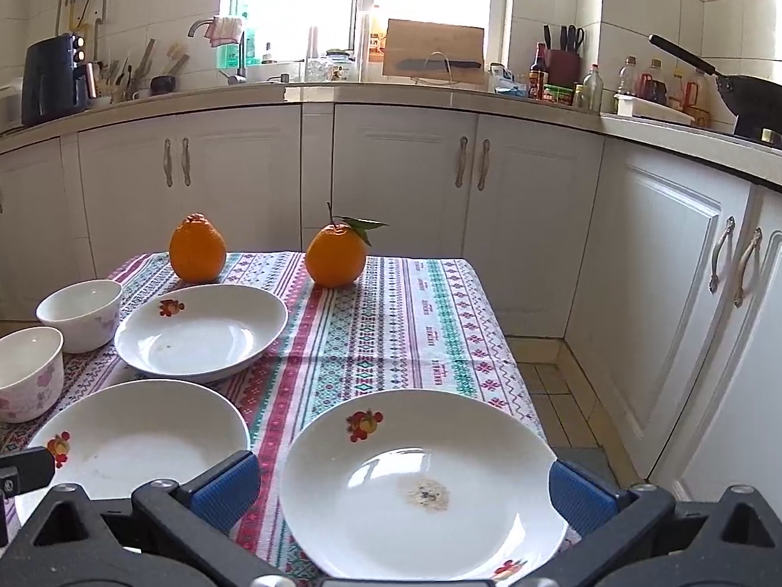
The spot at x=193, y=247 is 5.7 cm above the table.
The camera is 23.8 cm above the table.
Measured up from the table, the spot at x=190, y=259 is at 4.2 cm.
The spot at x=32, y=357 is 3.1 cm above the table.
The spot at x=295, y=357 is 0.0 cm above the table.
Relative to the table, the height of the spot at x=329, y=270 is 3.0 cm.
